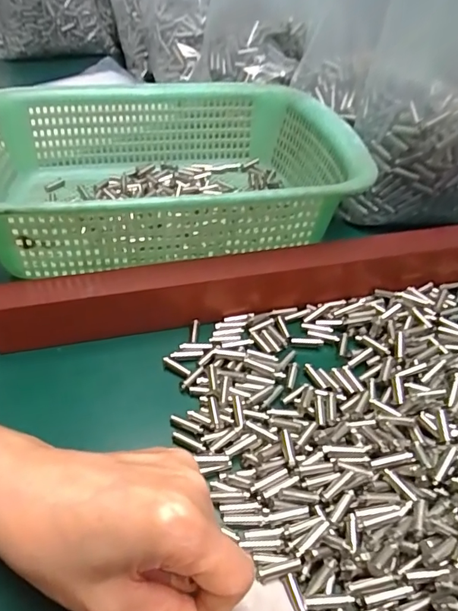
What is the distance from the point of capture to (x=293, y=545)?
0.205 metres

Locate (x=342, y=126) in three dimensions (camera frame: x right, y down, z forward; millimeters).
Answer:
(87, -136, 396)

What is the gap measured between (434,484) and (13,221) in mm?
281

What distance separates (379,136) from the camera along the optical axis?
0.389 metres

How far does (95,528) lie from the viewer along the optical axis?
14.8 cm

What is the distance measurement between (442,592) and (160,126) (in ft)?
1.430

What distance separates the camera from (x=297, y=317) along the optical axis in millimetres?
333

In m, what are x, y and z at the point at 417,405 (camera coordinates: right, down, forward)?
(0.106, 0.058, 0.265)

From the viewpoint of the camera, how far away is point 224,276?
1.017ft

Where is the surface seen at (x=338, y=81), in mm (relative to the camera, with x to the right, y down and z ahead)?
(96, -197, 459)

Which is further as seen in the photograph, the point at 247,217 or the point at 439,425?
the point at 247,217

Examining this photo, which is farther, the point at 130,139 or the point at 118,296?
the point at 130,139

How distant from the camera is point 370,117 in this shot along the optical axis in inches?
15.50

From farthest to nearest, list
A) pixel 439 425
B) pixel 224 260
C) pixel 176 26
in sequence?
pixel 176 26 → pixel 224 260 → pixel 439 425

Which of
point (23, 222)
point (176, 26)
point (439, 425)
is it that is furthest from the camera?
point (176, 26)

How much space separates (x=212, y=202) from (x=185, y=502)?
197 mm

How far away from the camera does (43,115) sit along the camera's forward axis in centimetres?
43.4

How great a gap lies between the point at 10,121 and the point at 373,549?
1.422 ft

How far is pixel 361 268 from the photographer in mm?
352

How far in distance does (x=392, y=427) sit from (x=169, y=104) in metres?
0.361

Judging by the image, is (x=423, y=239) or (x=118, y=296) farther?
(x=423, y=239)

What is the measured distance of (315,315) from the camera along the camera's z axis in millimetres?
329

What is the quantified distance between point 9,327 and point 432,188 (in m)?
0.330
